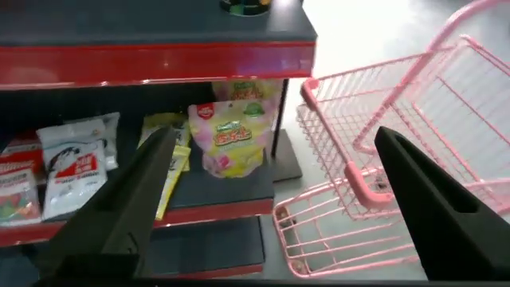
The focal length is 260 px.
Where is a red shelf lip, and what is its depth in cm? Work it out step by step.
Location: (56, 67)
Endpoints: (157, 44), (158, 83)
Size in pixels = √((158 − 157)² + (83 − 44)²) = 39 px
Physical size ≈ 4.0 cm
Distance = focal length × physical size / size in pixels = 260 × 4.0 / 39 = 26.7 cm
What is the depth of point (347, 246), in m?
1.022
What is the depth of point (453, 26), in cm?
57.0
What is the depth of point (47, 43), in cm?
25.2
